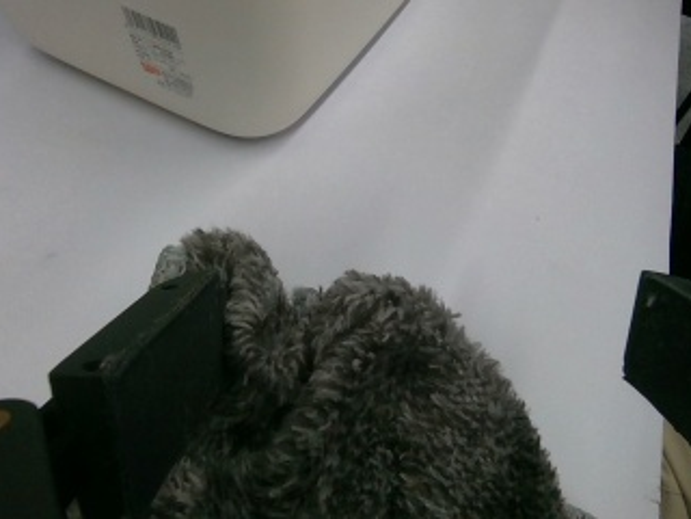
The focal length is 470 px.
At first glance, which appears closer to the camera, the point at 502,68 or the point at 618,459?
the point at 618,459

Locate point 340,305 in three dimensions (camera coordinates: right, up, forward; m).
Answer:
(-0.001, -0.011, 0.110)

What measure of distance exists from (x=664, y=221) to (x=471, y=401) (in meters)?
0.180

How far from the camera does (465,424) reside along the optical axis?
0.380 ft

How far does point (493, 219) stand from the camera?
0.223 meters

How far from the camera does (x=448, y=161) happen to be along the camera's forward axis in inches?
9.48

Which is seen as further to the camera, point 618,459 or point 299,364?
point 618,459

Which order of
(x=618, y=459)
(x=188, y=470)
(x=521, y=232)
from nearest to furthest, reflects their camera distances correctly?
1. (x=188, y=470)
2. (x=618, y=459)
3. (x=521, y=232)

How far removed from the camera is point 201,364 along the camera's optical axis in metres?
0.084

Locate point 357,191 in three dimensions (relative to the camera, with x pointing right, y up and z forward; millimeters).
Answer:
(6, 33, 228)

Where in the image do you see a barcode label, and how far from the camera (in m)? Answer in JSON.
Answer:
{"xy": [158, 42], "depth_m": 0.200}

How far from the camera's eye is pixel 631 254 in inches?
8.50

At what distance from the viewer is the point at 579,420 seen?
175 mm

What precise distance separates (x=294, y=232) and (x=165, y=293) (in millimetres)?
133

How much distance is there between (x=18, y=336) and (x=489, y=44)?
291 millimetres

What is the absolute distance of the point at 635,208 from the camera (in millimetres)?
230

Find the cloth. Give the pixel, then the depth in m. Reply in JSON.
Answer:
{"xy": [359, 411], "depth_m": 0.106}

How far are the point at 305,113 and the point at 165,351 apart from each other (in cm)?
19.5

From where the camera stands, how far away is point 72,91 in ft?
0.831
